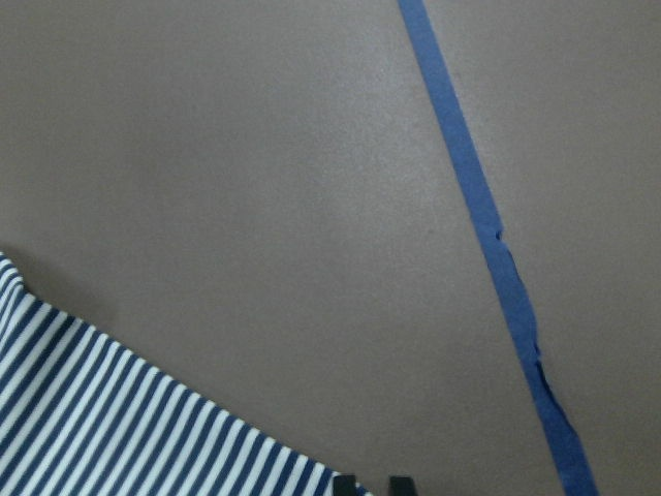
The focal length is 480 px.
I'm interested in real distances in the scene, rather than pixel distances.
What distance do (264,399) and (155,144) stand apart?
115 mm

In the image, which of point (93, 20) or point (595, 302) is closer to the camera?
point (595, 302)

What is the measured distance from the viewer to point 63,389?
177mm

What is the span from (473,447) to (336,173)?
110 mm

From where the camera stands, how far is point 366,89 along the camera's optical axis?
197mm

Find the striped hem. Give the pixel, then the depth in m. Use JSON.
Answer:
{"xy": [103, 425], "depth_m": 0.173}

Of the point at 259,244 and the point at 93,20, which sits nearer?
the point at 259,244

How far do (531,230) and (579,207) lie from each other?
0.78 inches

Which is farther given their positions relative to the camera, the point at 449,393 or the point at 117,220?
the point at 117,220

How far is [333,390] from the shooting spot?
0.551ft

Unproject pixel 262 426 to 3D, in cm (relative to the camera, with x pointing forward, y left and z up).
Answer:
(16.8, 2.4, -6.3)

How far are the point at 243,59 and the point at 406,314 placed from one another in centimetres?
13.0

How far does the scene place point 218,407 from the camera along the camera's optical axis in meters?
0.170

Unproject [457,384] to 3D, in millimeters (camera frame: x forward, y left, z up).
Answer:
(163, -43, -47)

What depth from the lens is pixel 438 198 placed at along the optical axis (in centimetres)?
18.1

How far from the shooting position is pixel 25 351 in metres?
0.174

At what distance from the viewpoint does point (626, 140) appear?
178mm

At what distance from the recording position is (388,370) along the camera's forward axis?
0.548ft
